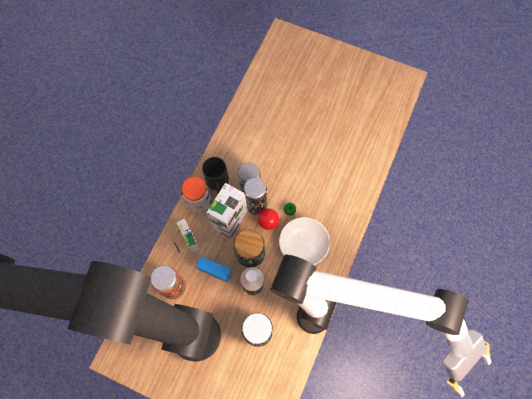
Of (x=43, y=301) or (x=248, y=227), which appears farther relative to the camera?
(x=248, y=227)

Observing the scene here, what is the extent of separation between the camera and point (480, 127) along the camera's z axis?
2.44 metres

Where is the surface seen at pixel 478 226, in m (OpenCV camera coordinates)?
(0.980, 0.125, 2.274)

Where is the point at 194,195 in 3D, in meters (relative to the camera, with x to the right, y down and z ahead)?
(-0.202, -0.010, 1.383)

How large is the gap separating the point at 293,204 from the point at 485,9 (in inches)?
76.45

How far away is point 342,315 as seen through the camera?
2148 millimetres

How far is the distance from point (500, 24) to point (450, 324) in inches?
86.85

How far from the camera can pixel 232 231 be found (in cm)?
143.1

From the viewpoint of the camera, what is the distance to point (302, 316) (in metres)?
1.19

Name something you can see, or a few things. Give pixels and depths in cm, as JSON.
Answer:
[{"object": "mug", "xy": [215, 170], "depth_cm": 152.9}, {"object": "jar", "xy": [168, 282], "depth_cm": 127.0}]

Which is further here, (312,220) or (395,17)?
(395,17)

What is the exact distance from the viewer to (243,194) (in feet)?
4.38

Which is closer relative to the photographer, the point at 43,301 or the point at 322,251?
the point at 43,301

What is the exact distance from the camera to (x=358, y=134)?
1.57m

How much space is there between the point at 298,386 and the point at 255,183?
0.56 metres

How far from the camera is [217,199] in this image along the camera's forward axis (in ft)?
4.37

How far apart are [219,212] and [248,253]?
135 millimetres

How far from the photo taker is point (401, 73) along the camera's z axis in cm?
164.3
